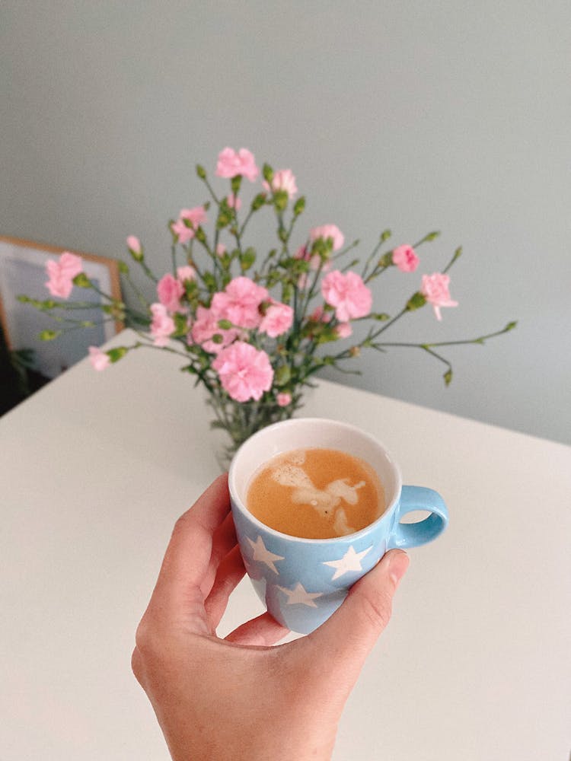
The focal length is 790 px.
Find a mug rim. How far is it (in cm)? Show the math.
Position in the image: (304, 539)
Edges: (228, 482), (401, 479)
Apparent size = √((401 − 228)² + (482 − 479)²) = 173 px
Physical size ≈ 8.7 cm
Distance = focal length × physical size ÷ apparent size = 790 × 8.7 ÷ 173 = 39.7 cm
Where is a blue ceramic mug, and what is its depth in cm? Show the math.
Position in the image: (323, 561)
Edges: (263, 602), (384, 448)
Apparent size = √((384 − 263)² + (602 − 448)²) = 196 px
Physical size ≈ 10.0 cm
Distance = focal length × physical size ÷ apparent size = 790 × 10.0 ÷ 196 = 40.3 cm
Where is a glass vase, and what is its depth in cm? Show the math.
Position in the image: (242, 421)
Edges: (213, 436), (300, 393)
Apparent size = √((300 − 213)² + (436 − 393)²) = 97 px
Physical size ≈ 6.7 cm
Distance = focal length × physical size ÷ apparent size = 790 × 6.7 ÷ 97 = 54.6 cm
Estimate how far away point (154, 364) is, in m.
0.74
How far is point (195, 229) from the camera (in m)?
0.50
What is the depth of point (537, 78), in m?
0.56
